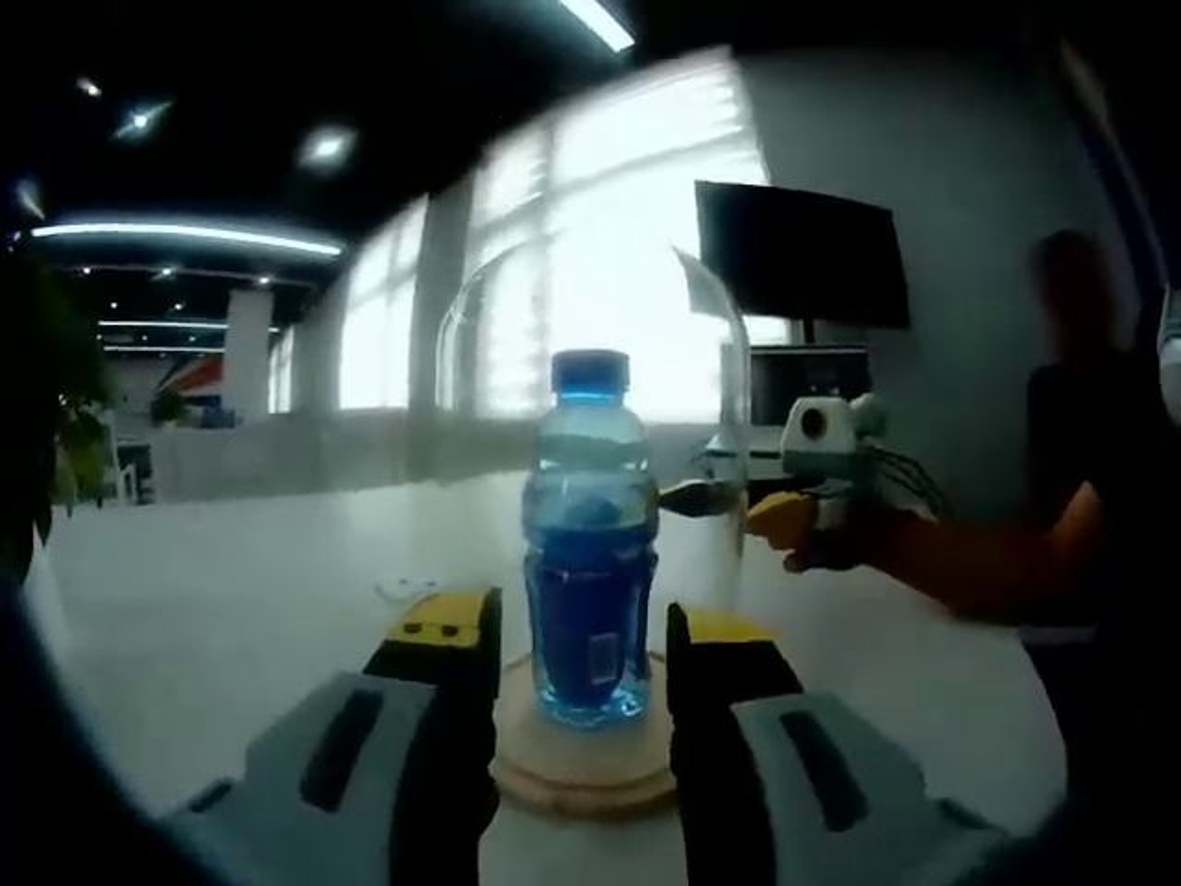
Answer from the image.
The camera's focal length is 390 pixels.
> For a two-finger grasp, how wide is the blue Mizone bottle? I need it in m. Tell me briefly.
A grasp on the blue Mizone bottle requires a jaw opening of about 0.059m.
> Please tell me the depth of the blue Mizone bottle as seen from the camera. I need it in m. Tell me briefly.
From the viewpoint of this photo, the blue Mizone bottle is 0.170m away.
